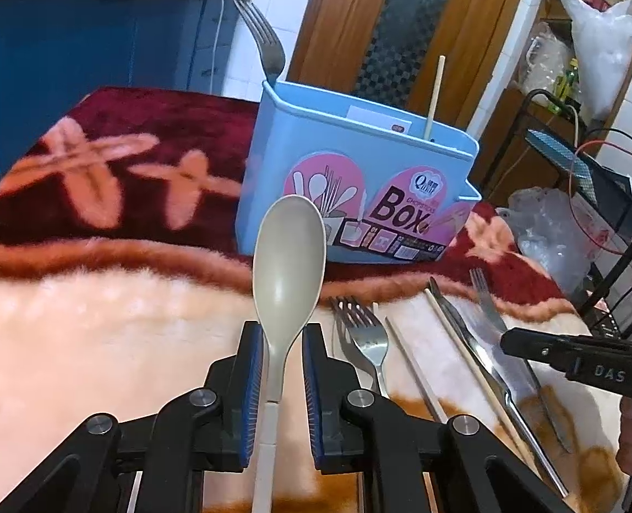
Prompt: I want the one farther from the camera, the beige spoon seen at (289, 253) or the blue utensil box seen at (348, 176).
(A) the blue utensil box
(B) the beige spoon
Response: A

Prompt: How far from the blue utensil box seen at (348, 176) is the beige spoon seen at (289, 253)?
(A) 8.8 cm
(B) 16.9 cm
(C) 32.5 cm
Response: A

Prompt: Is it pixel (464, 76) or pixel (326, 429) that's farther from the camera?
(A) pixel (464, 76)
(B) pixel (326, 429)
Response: A

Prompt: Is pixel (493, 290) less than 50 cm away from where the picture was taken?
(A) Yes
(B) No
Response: A

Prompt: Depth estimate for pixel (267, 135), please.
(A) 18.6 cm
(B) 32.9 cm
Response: A

